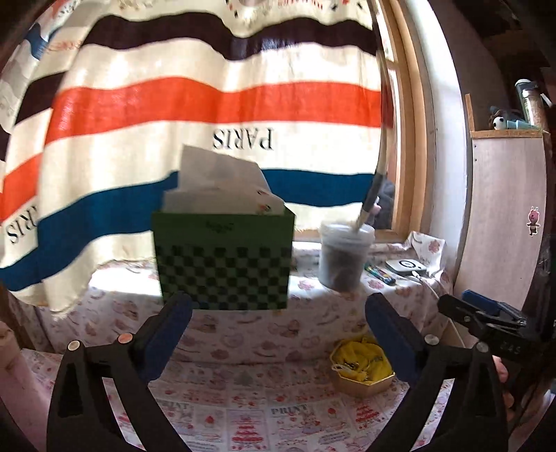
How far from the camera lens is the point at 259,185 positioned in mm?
285

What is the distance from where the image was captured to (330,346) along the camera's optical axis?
344 millimetres

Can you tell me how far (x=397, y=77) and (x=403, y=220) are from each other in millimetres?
408

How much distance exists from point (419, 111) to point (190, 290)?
647 mm

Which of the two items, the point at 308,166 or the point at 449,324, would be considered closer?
the point at 308,166

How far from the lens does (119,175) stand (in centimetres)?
21.9

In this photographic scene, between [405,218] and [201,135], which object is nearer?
[201,135]

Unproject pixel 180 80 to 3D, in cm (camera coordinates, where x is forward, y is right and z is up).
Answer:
(21.9, -13.3, 21.0)

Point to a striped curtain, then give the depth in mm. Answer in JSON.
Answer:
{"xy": [208, 104], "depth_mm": 285}

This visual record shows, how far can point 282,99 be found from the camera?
27.5 centimetres

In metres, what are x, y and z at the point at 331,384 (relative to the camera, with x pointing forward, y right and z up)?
(0.282, 0.092, -0.254)

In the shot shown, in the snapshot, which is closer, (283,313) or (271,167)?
(283,313)

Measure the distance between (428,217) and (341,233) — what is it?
0.33 meters

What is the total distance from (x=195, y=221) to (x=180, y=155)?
95mm

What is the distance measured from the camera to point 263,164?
0.33 m

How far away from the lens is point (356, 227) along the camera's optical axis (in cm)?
32.2

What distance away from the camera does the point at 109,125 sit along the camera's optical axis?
0.634ft

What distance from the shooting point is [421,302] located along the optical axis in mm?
352

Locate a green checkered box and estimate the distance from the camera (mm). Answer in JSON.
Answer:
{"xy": [222, 261], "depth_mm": 245}

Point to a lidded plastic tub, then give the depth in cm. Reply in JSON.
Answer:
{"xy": [345, 257], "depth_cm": 32.4}
